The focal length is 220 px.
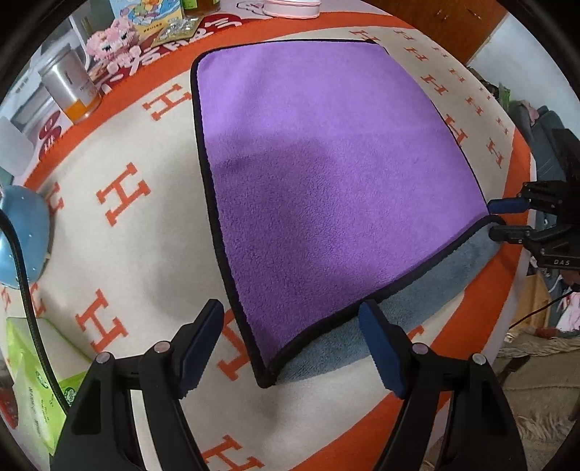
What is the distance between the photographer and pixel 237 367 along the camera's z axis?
0.133 meters

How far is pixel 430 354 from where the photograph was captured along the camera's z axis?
6.5cm

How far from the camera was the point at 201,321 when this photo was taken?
84mm

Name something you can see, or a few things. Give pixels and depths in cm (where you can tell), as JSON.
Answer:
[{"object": "purple towel", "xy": [326, 174], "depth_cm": 16.3}, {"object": "green tissue box", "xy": [36, 380]}, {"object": "pink block toy", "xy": [112, 39]}, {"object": "metal canister", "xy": [69, 83]}]

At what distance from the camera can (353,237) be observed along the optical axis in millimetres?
156

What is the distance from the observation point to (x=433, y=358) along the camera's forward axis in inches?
2.47

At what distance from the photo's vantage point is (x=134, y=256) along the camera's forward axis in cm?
13.9

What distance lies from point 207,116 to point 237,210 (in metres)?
0.095

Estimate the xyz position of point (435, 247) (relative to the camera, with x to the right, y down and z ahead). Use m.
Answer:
(0.126, 0.002, 0.163)

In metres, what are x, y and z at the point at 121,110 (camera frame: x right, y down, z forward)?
(-0.186, -0.151, 0.162)

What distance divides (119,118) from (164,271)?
185 mm

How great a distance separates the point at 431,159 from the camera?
18.5 centimetres

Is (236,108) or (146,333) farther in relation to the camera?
(236,108)

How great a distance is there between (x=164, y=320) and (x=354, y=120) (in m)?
0.229

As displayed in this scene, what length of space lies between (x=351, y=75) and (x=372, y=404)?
329mm

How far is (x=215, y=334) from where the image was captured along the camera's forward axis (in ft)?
0.302

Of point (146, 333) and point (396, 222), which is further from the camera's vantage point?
point (396, 222)
